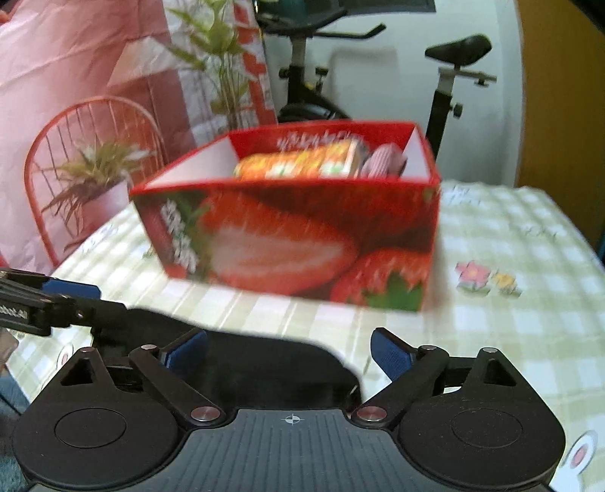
please estimate depth for pixel [389, 114]
Measure in centimetres.
110.0cm
Along the viewing direction, how far away is pixel [488, 93], in centimetres?
78.1cm
I'd like the distance from the camera to pixel [280, 301]. Measure in centimetres.
28.7cm
